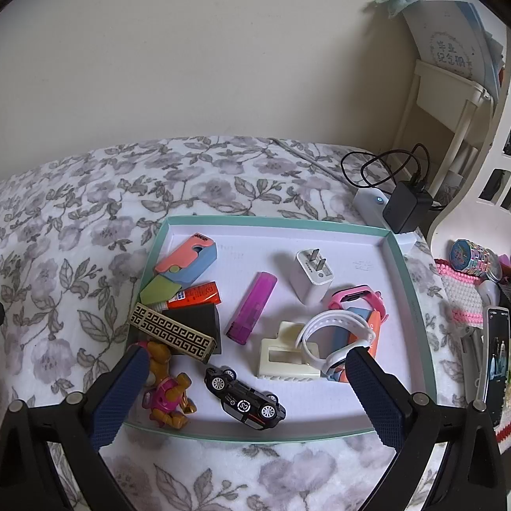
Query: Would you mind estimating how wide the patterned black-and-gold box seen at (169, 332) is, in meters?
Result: 0.021 meters or so.
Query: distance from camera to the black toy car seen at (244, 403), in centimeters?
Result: Depth: 16.8 centimeters.
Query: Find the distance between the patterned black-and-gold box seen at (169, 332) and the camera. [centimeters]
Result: Close to 18.6 centimeters.
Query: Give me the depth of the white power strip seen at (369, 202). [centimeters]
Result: Maybe 31.5 centimeters.
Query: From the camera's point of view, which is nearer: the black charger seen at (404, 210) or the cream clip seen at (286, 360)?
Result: That would be the cream clip.
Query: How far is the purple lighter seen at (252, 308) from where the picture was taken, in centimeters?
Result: Close to 23.6 centimeters.
